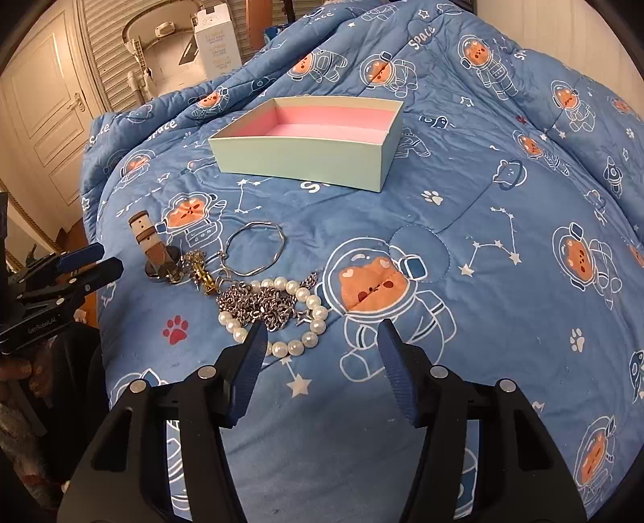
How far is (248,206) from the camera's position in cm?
22.4

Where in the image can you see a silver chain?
(257, 302)

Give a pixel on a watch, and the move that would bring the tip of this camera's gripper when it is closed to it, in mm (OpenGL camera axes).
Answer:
[157, 251], offset (-121, 43, -24)

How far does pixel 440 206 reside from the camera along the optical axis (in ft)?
0.675

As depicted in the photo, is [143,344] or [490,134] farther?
[490,134]

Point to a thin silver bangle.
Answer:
[253, 250]

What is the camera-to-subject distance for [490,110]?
0.981 feet

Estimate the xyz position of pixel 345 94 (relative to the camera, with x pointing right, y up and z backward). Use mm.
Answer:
(45, 301, -378)

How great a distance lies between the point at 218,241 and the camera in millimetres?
200

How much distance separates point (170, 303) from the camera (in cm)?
16.2

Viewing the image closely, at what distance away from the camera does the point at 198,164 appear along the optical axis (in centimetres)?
30.1

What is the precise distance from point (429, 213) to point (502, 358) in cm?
13.5

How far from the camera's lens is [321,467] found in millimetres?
94

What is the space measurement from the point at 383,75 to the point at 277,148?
11.33 inches

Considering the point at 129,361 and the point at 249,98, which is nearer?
the point at 129,361

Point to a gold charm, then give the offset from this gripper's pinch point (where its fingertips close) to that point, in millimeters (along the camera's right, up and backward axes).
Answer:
[201, 277], offset (-94, 23, -46)

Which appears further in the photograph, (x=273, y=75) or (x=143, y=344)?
(x=273, y=75)

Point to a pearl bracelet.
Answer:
(316, 311)

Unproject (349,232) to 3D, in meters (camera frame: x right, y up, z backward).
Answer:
(0.022, 0.021, -0.193)

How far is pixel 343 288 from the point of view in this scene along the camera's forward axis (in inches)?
6.50

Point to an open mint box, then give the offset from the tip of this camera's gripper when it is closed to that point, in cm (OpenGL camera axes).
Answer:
(298, 160), offset (-2.4, 13.2, -9.5)

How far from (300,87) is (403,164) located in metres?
0.291

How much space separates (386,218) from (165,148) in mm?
404
